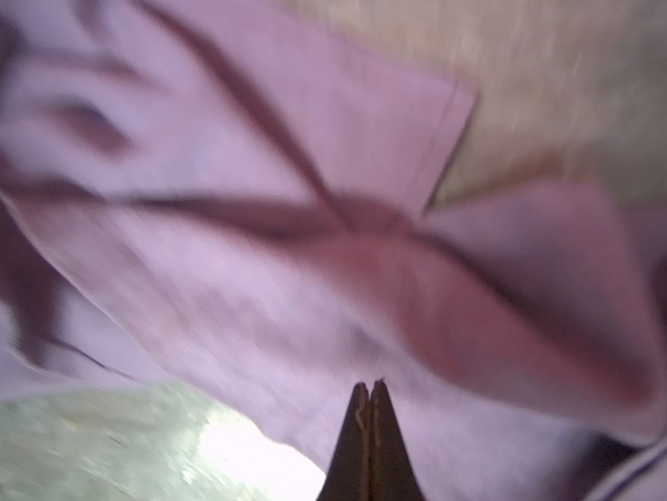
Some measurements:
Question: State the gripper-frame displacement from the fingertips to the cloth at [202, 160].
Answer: Left 9.9 cm, up 4.0 cm, forward 12.0 cm.

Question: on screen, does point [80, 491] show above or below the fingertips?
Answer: Below.

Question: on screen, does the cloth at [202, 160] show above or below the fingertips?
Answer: Above.

